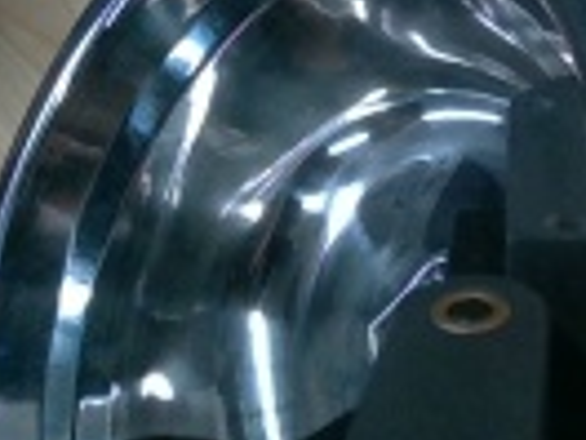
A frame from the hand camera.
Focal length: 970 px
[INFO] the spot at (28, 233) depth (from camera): 0.172 m
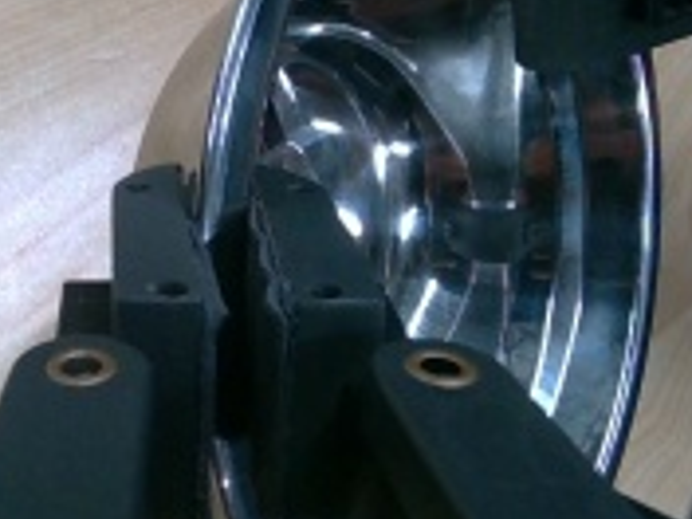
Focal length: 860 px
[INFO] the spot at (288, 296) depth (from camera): 0.082 m
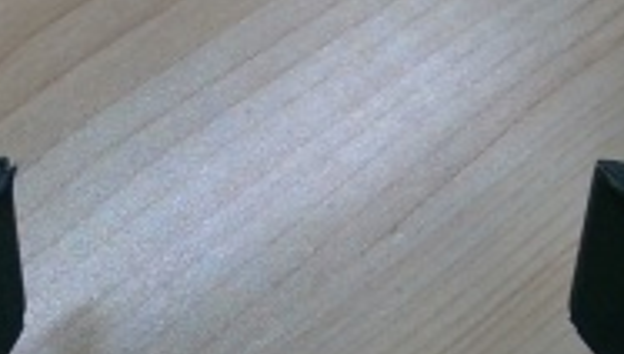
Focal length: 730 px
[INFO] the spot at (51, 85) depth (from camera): 0.142 m
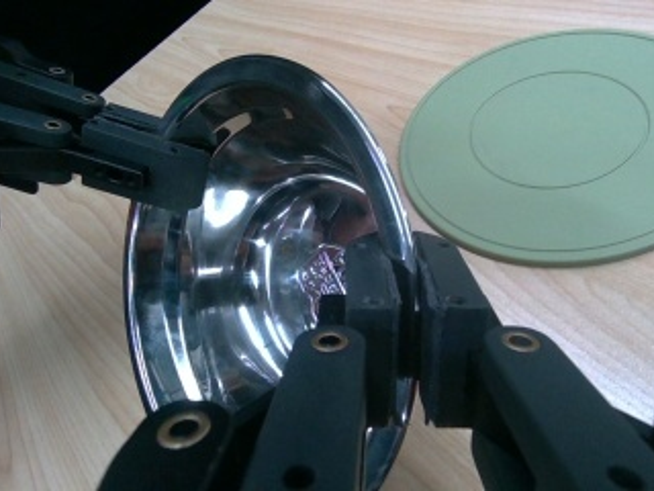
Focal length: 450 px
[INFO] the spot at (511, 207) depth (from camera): 0.201 m
